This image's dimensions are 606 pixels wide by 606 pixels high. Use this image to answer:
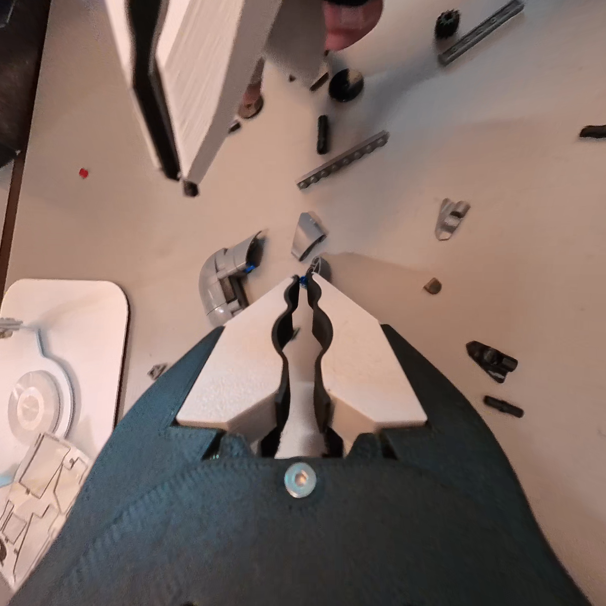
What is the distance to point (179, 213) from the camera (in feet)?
0.69

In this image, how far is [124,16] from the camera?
2.44 inches

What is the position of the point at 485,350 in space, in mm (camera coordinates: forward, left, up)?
(134, -97, -25)

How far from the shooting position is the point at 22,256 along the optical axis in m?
0.26

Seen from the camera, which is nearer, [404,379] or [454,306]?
[404,379]

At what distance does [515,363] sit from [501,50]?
18.3cm

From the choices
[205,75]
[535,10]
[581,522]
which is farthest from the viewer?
[535,10]

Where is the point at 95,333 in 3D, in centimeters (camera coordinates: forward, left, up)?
(22.0, 18.0, -2.6)

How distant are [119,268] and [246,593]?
0.25m

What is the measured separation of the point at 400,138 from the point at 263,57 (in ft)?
0.39

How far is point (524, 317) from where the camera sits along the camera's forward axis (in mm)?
135

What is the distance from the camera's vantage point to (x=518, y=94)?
14.7 centimetres

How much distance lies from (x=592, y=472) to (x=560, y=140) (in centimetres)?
17.0

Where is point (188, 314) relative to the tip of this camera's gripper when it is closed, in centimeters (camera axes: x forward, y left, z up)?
(4.6, 8.9, -2.4)

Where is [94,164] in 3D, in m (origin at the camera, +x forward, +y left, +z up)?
(0.246, 0.201, 0.134)

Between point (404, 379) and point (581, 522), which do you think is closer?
point (404, 379)

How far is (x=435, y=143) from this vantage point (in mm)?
157

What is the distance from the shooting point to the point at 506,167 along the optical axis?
145mm

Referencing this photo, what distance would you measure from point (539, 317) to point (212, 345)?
0.533 ft

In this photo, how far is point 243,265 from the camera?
170 mm

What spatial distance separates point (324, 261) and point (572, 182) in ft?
0.45

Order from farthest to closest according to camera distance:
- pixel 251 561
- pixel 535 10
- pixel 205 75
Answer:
pixel 535 10
pixel 205 75
pixel 251 561

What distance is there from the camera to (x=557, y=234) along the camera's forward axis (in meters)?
0.14

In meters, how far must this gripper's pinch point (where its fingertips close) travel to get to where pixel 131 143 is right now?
0.22

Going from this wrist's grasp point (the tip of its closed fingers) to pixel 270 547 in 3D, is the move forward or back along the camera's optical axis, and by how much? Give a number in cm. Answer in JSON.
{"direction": "back", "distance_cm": 11.1}

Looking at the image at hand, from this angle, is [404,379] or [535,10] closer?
[404,379]

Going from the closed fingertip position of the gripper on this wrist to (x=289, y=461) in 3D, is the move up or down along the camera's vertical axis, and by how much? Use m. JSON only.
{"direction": "down", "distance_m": 0.048}
